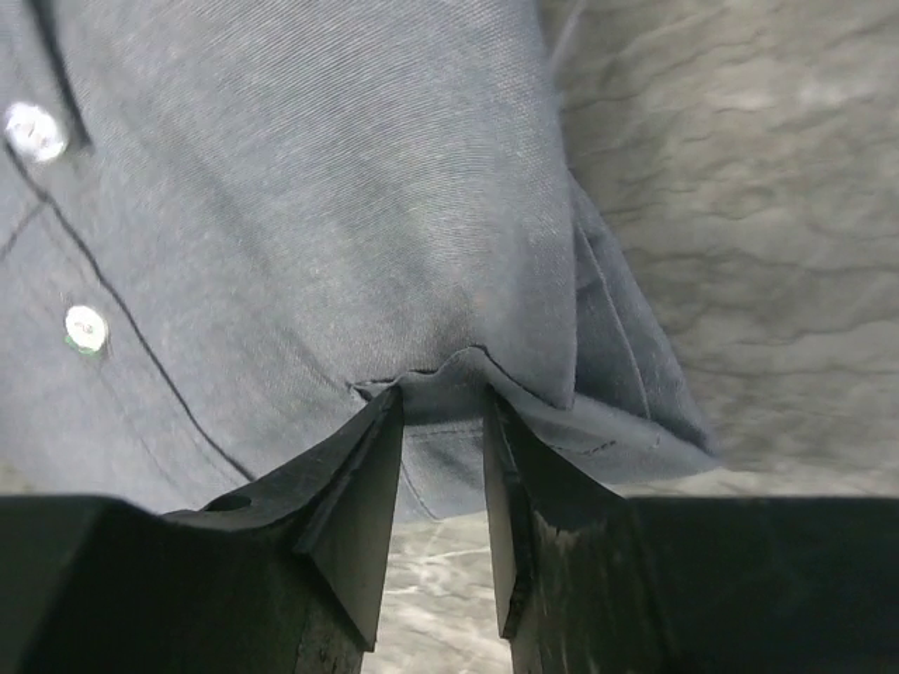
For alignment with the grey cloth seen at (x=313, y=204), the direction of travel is left.
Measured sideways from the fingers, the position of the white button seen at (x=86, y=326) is 12.5 cm to the left.
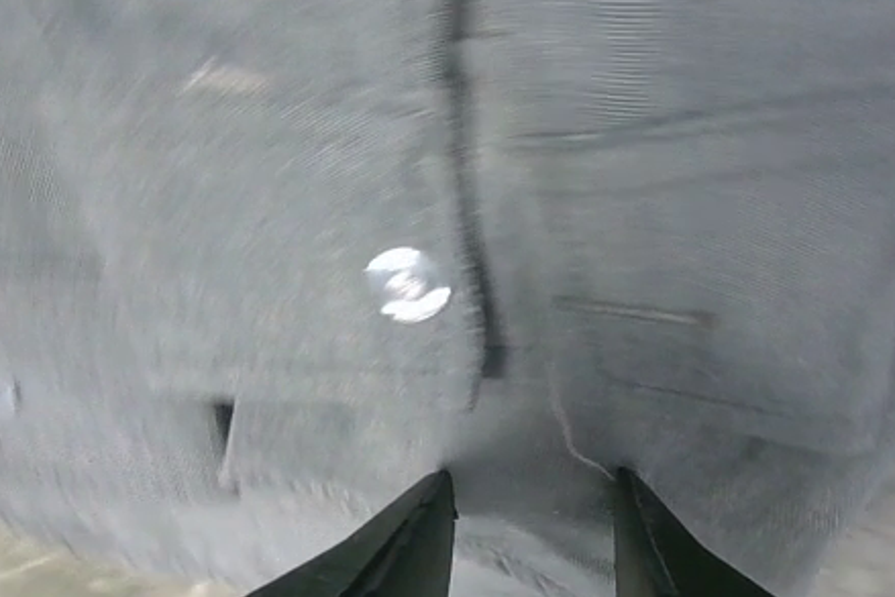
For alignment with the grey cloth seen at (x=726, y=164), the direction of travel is right.
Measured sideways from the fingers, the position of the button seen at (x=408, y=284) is 1.9 cm to the left.
